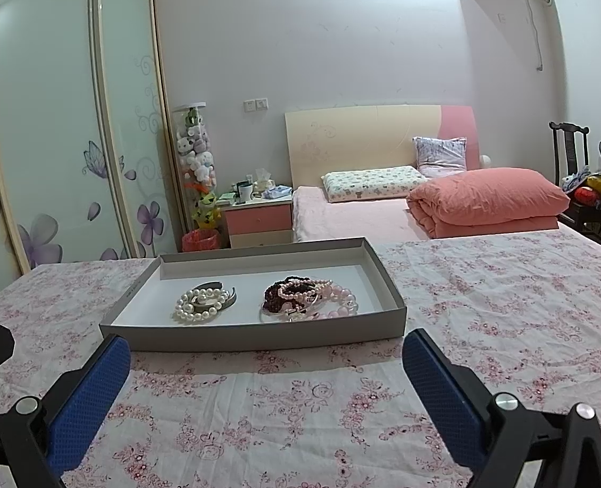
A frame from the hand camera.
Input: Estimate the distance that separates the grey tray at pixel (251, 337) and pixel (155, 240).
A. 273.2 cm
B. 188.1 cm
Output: B.
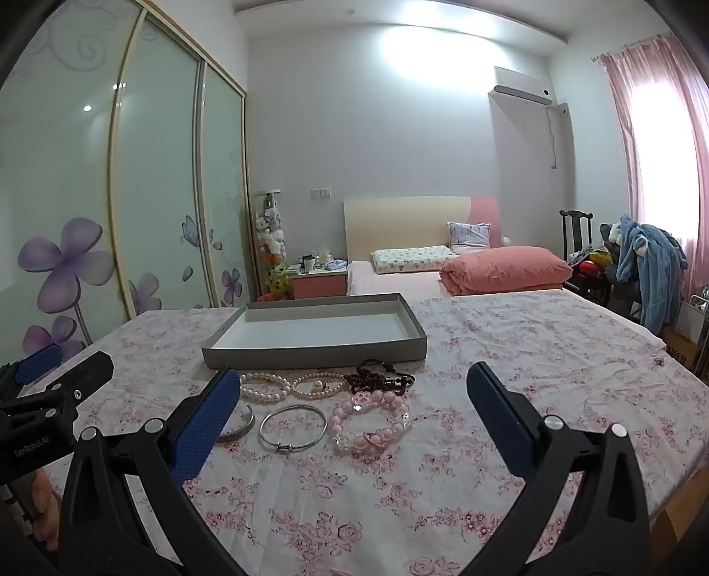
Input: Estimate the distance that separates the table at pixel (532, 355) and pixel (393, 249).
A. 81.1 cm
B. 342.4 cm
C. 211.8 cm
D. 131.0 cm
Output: C.
